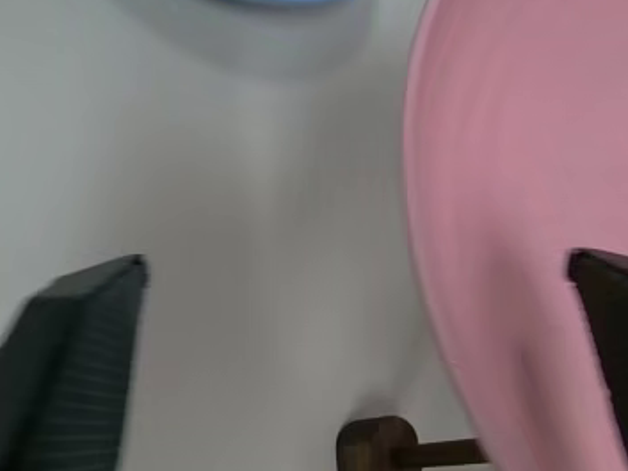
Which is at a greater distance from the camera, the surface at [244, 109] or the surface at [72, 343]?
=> the surface at [244, 109]
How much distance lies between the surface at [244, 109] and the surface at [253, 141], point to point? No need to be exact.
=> 13 millimetres
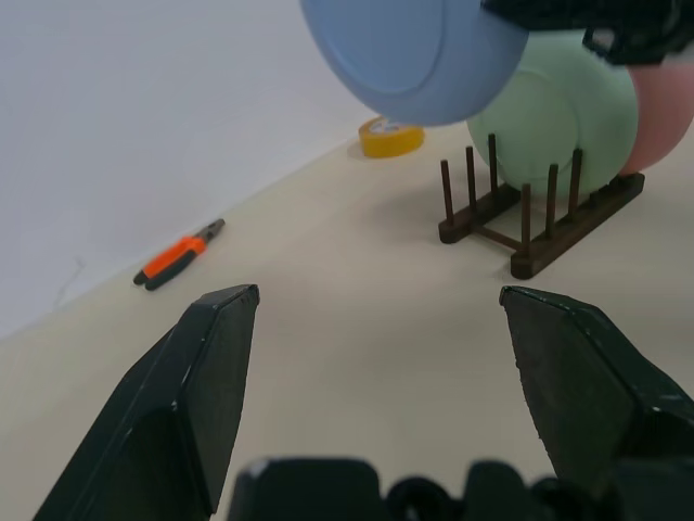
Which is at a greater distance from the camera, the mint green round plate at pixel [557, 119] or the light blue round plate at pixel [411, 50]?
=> the mint green round plate
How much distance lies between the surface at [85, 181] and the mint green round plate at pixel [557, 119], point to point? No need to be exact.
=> 543 millimetres
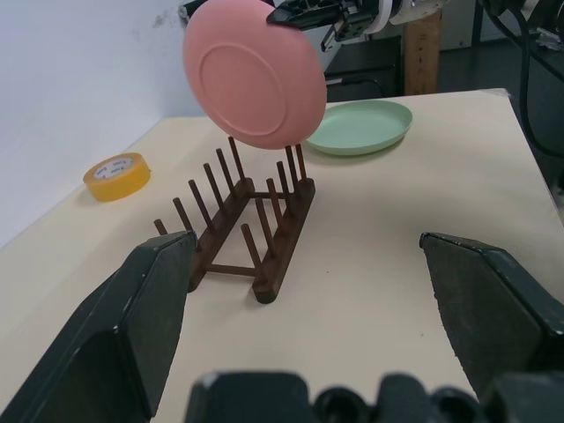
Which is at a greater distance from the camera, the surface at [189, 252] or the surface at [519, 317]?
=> the surface at [189, 252]
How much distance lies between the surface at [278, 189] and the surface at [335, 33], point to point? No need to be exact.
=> 228 millimetres
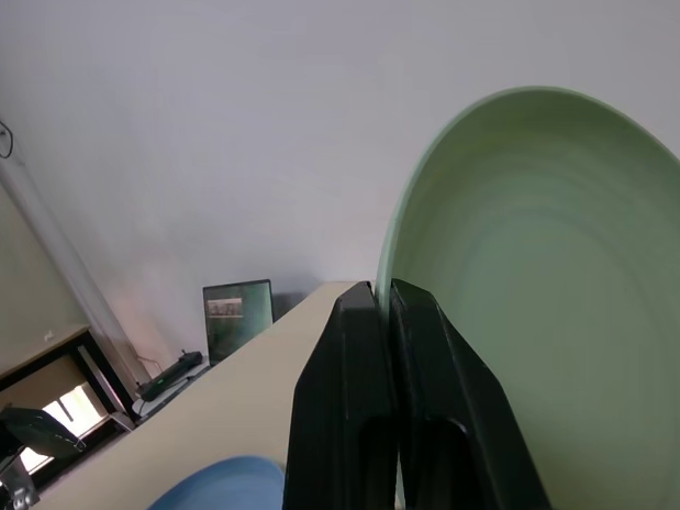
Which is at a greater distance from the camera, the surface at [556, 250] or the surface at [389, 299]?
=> the surface at [556, 250]
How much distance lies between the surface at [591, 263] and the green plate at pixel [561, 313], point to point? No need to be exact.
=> 27 millimetres
